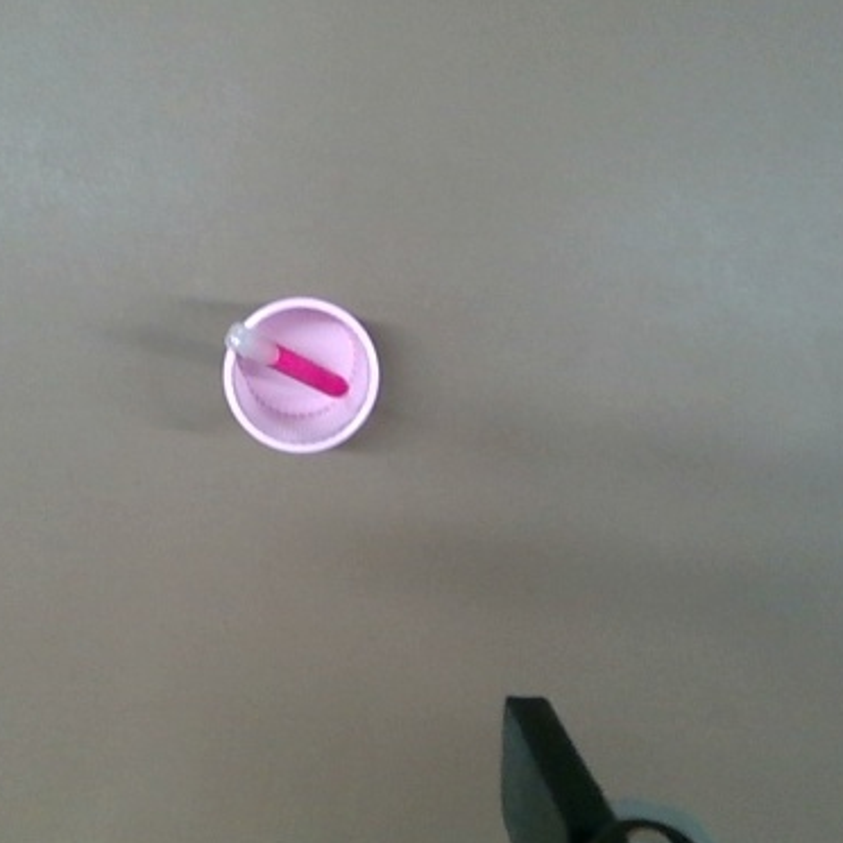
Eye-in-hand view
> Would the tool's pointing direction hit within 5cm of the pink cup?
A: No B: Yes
B
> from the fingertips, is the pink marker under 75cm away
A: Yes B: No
A
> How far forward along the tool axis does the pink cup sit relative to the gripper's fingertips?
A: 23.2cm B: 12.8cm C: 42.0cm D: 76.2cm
C
